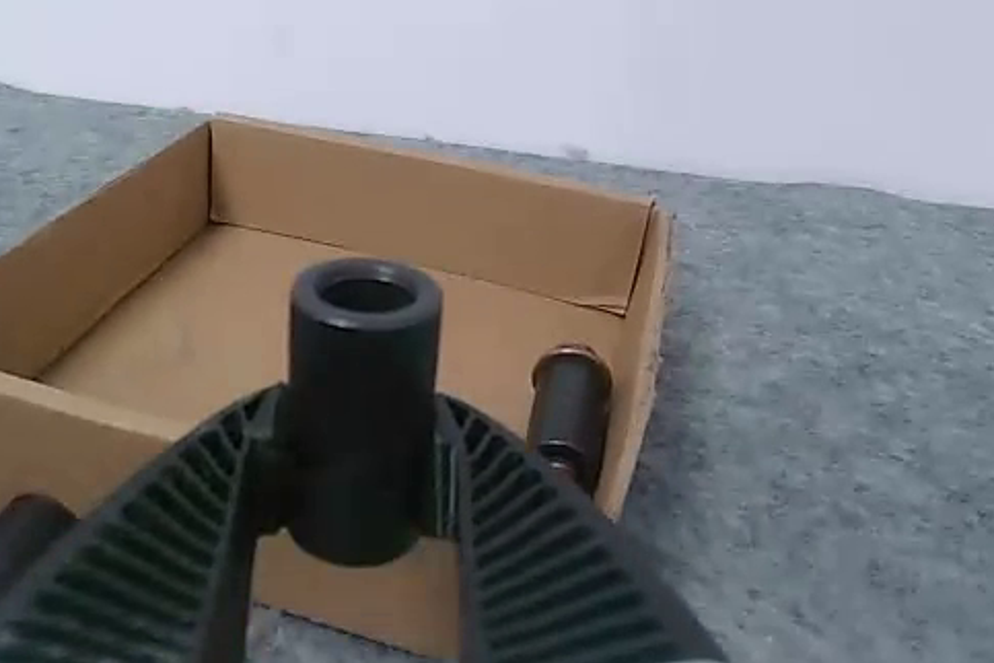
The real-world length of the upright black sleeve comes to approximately 1.5 inches.
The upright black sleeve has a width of 0.7 inches.
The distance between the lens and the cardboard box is 9.5 inches.
